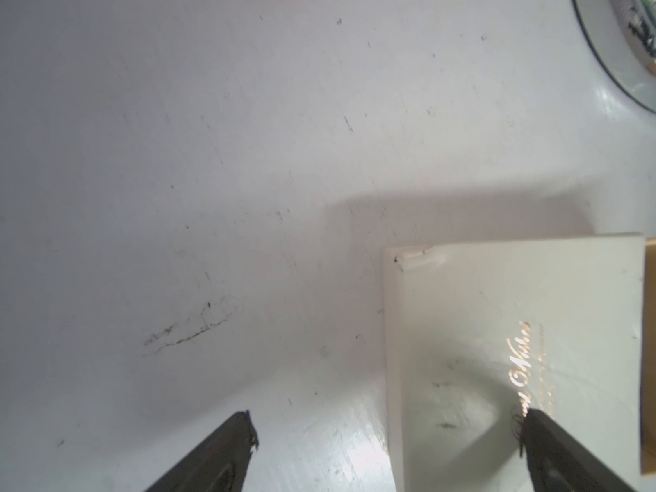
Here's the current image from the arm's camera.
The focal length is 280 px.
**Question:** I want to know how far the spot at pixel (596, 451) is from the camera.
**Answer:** Looks like 0.086 m.

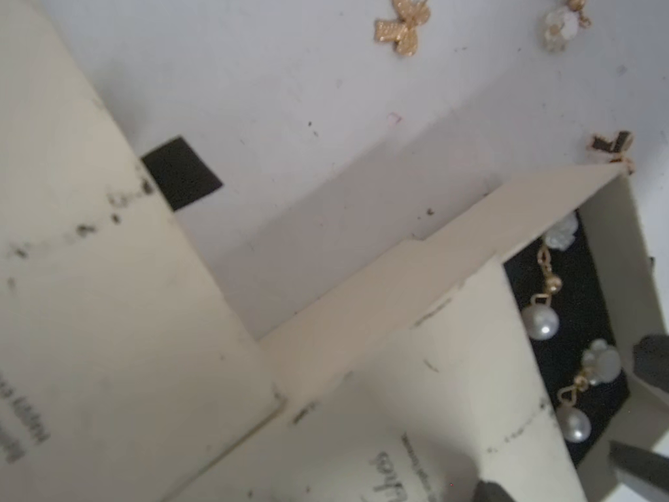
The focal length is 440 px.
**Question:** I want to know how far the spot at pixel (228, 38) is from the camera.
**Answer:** Looks like 0.099 m.

